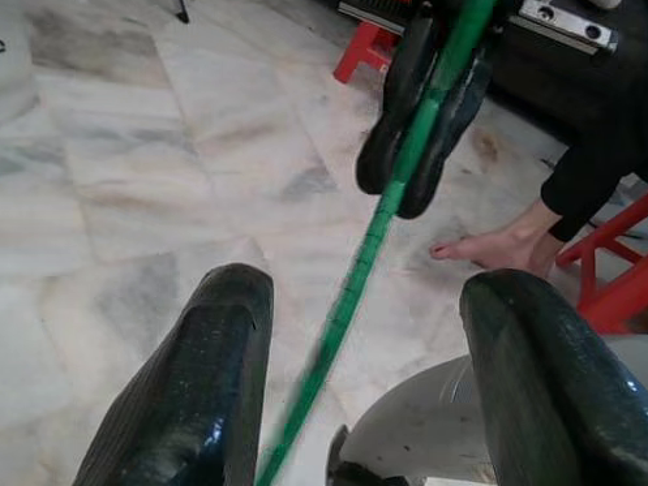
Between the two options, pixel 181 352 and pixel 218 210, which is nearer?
pixel 181 352

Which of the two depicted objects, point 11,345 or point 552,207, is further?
point 552,207

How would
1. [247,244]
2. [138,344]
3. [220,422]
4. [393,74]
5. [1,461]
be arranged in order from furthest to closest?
[247,244] > [138,344] > [1,461] > [393,74] > [220,422]

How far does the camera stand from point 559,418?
0.063m

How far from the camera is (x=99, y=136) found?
3.853 feet

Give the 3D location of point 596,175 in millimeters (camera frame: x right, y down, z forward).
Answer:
(573, -142, 1101)

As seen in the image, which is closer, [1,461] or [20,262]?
[1,461]

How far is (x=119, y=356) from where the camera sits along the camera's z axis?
0.891 meters

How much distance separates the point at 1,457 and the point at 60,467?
0.080 m

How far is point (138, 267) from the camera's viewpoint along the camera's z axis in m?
1.001

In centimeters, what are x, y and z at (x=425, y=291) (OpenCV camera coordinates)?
(23.2, 11.0, 119.4)

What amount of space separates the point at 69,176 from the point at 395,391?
901 mm

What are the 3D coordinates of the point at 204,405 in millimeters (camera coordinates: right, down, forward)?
(-13, 18, 59)

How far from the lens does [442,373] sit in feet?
1.303

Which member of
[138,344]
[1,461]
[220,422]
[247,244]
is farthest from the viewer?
[247,244]

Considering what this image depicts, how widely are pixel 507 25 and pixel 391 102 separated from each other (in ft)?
0.190

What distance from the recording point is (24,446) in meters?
0.770

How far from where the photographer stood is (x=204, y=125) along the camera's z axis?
4.282 ft

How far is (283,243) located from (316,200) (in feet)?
0.550

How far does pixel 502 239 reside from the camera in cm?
126.0

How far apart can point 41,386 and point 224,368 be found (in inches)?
35.49

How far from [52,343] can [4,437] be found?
0.158 meters

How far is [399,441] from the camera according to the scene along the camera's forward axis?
1.372 ft
